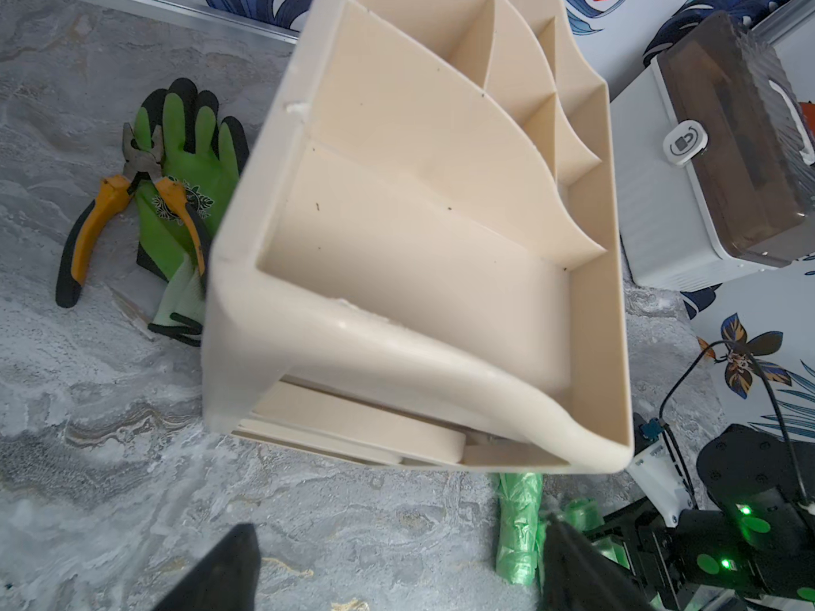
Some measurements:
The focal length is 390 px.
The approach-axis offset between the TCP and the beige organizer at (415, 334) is 1.6 centimeters.
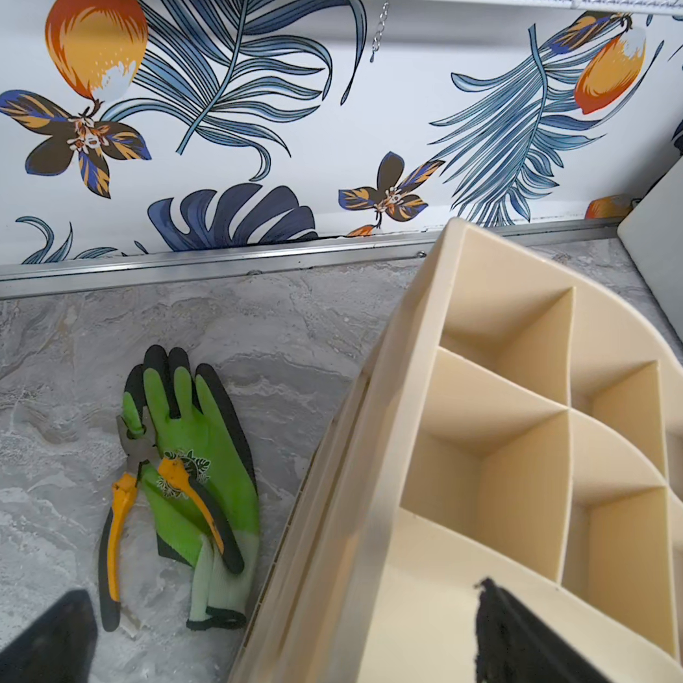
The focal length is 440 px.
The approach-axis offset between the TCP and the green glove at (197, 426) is 26.8 centimeters.
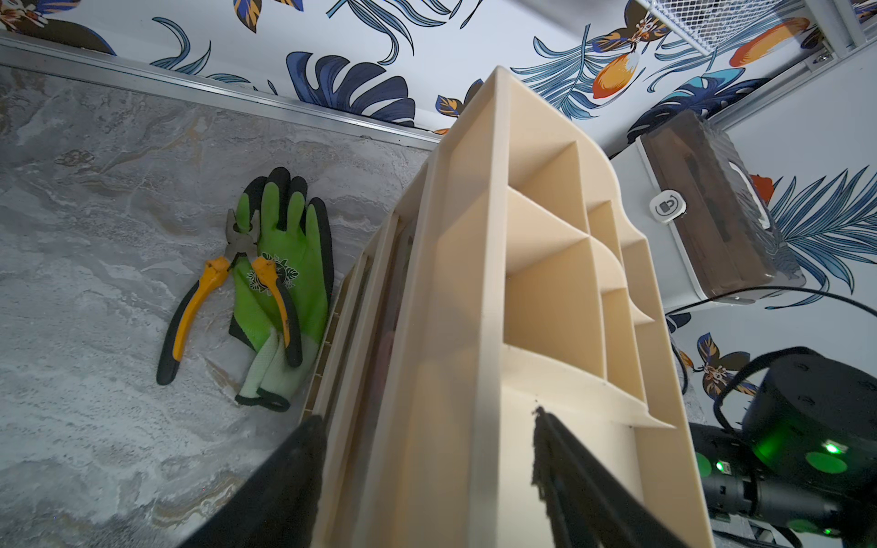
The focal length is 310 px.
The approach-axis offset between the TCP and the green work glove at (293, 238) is 24.7 centimeters.
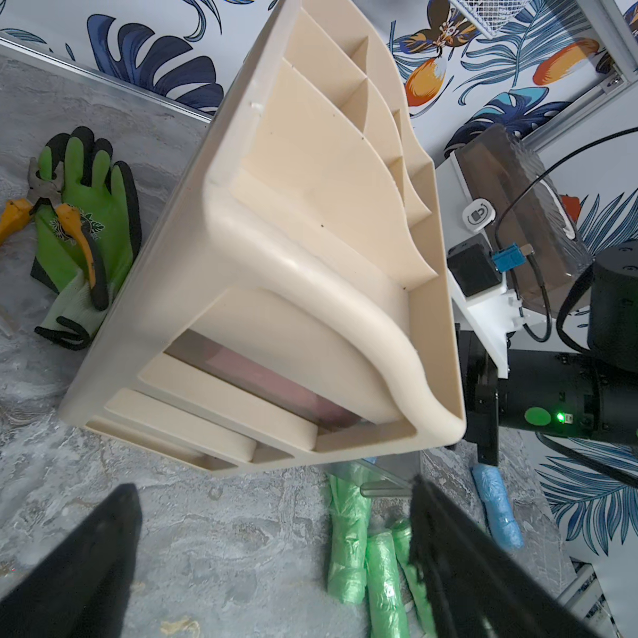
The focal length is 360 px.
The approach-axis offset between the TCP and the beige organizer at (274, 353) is 6.0 centimeters.
